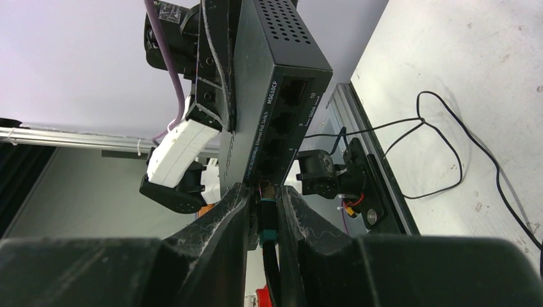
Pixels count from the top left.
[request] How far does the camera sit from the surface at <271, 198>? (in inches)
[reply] Roughly 5.3 in.
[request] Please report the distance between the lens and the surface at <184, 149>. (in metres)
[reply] 0.442 m, roughly.
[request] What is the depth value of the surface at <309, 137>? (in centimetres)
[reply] Close to 87.9 cm.
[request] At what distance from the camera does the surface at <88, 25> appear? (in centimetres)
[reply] 57.3 cm, roughly.
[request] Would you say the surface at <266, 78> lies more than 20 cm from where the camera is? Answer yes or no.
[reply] No
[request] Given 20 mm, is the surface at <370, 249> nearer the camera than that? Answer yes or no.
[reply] No
